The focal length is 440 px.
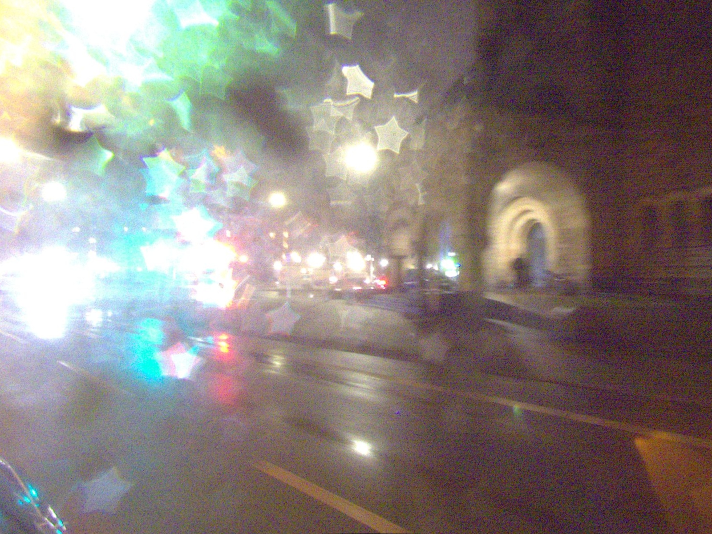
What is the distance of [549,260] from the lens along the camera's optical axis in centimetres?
1940

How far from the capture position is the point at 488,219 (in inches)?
574

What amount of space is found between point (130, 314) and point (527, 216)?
57.7ft

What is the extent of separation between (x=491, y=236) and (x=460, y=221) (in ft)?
3.76

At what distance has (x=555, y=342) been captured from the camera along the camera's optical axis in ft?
28.0

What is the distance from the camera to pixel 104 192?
183 feet

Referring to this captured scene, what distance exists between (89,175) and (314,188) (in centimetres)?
3432

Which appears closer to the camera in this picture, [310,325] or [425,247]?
[310,325]

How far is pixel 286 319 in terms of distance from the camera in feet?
45.2

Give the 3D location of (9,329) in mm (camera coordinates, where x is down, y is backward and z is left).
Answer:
(1630, -12297, 9247)

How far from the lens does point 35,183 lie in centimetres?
5957

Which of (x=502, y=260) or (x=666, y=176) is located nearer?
(x=666, y=176)

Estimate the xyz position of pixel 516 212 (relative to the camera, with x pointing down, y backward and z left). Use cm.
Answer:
(-242, -2009, -738)

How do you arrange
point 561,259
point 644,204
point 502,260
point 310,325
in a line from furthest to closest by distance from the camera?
1. point 502,260
2. point 561,259
3. point 644,204
4. point 310,325

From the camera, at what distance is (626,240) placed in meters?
16.5

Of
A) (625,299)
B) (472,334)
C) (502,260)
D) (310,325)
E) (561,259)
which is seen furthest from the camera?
(502,260)

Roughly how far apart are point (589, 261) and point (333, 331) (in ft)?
35.5

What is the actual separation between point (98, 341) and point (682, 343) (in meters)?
12.0

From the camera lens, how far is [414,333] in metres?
10.1

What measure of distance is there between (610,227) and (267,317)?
42.5ft

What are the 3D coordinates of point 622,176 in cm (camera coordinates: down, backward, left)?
(-336, -1650, -1017)

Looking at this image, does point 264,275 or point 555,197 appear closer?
point 555,197

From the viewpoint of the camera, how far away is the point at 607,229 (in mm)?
16374
